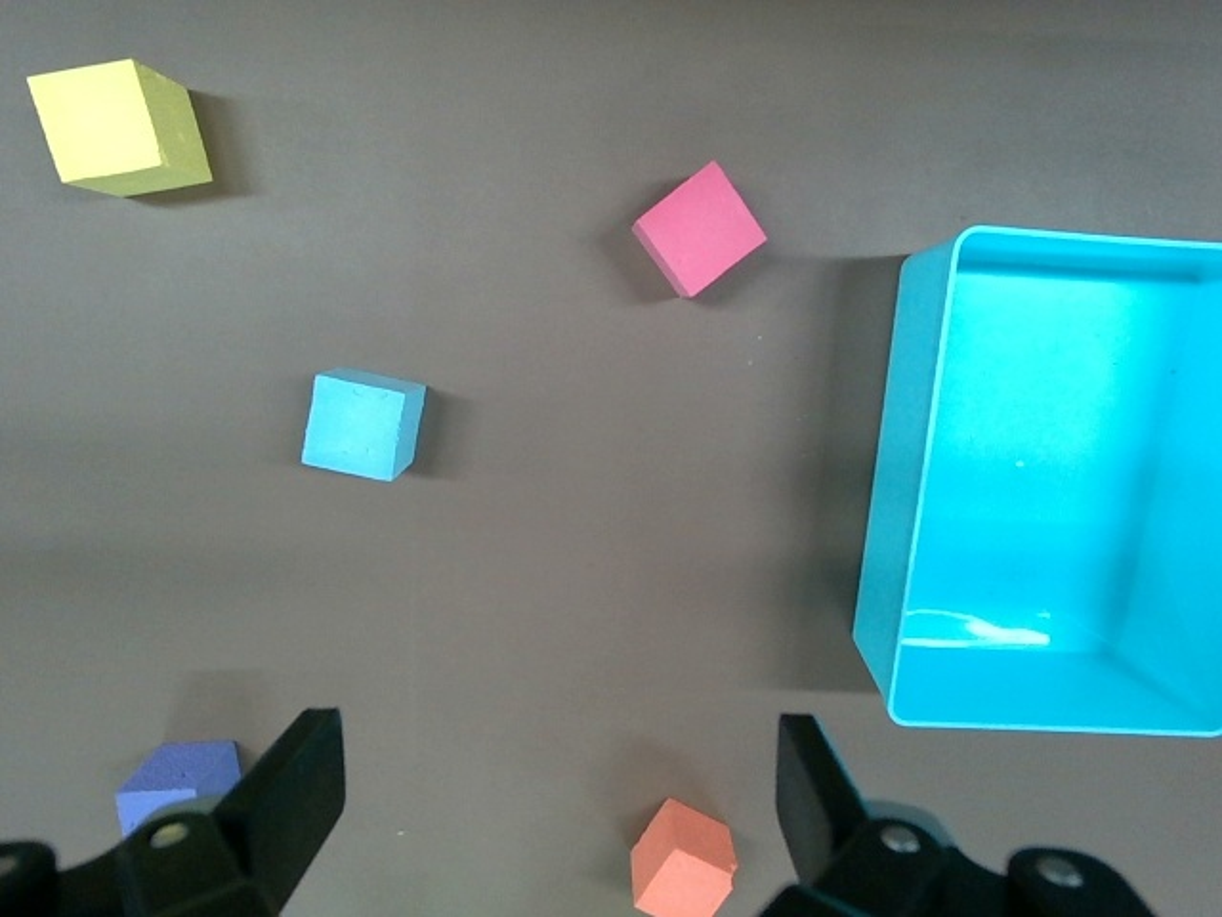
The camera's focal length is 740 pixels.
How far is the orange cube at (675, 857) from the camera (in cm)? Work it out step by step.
Real span ~ 8.1 cm
Opposite edges: (632, 857), (734, 857)
Span in the image = 734 - 632 = 102 px
Depth = focal length * real span / span in the image = 740 * 8.1 / 102 = 58.8 cm
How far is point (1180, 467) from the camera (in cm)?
53.1
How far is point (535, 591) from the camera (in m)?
0.57
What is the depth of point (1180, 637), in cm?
51.4
